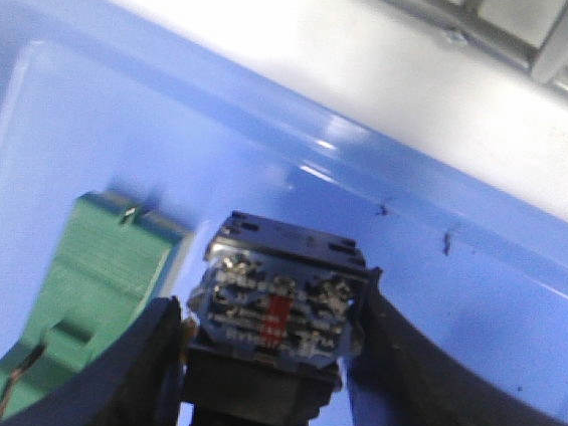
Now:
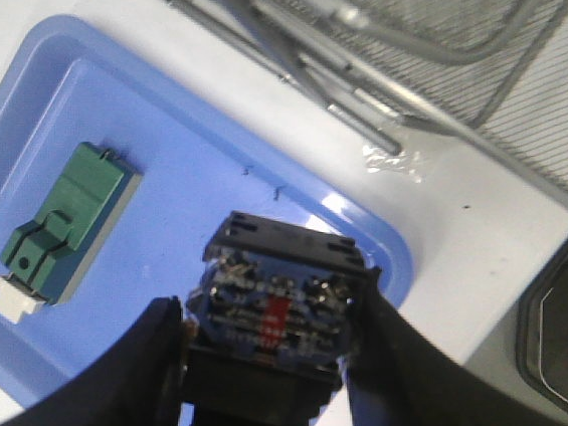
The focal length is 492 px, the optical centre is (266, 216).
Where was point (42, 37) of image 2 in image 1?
out of view
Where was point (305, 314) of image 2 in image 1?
moved
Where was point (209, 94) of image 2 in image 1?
[297, 76]
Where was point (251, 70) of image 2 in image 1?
[373, 22]
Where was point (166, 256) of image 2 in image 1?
hidden
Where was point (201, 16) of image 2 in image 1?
out of view
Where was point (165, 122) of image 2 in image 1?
[223, 134]
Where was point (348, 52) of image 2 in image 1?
out of view
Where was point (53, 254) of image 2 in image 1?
hidden
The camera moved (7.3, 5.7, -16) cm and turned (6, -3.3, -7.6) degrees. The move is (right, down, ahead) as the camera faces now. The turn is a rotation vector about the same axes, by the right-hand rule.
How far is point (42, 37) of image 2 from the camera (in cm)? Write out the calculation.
In image 1: out of view, so can't triangulate
Depth by eye ≈ 36.2 cm
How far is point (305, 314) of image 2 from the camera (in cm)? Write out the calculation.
In image 1: it moved, so can't triangulate
Depth by eye ≈ 10.7 cm
